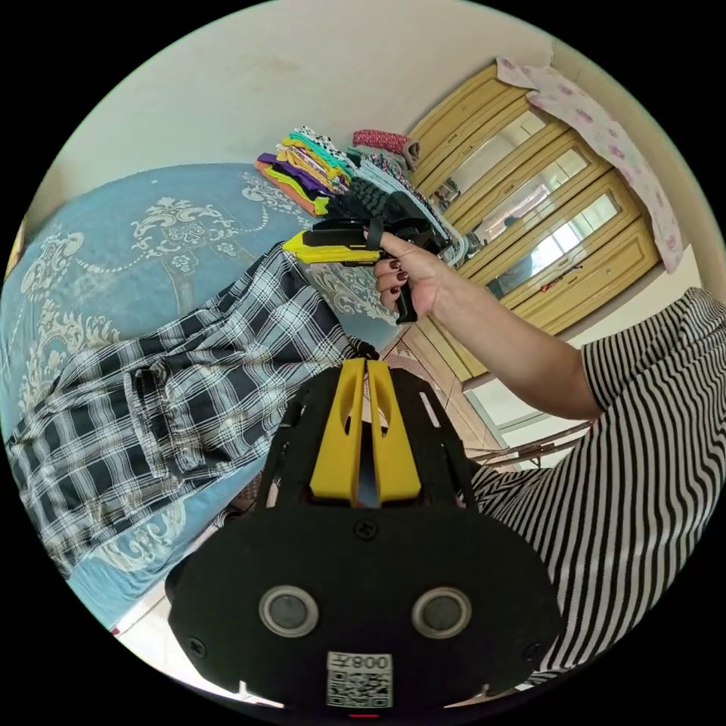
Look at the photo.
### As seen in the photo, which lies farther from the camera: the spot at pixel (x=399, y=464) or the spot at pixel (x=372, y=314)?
The spot at pixel (x=372, y=314).

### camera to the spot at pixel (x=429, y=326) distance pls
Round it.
Roughly 6ft.

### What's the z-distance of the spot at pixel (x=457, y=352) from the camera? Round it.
Roughly 6ft.

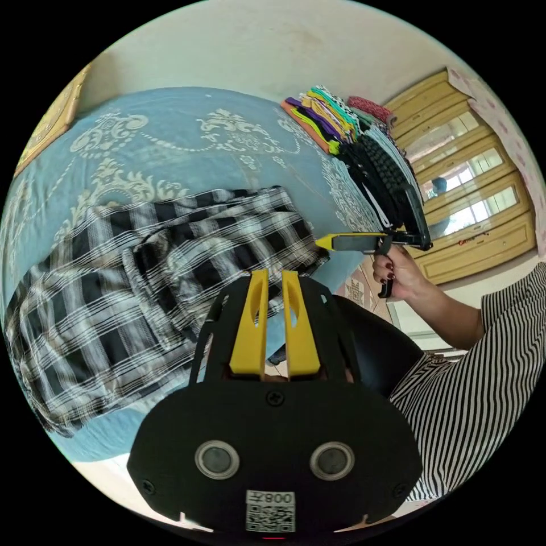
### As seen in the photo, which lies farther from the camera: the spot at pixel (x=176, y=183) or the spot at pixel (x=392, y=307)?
The spot at pixel (x=392, y=307).

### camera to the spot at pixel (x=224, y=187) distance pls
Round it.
Roughly 1ft.

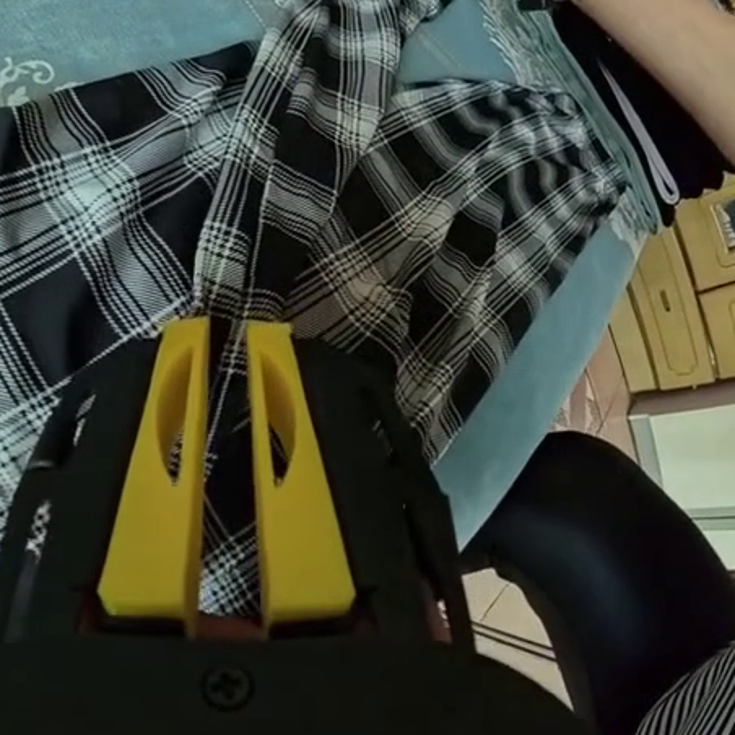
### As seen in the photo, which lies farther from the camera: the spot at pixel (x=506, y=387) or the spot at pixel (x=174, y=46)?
The spot at pixel (x=506, y=387).

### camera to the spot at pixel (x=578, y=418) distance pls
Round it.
Roughly 5ft.

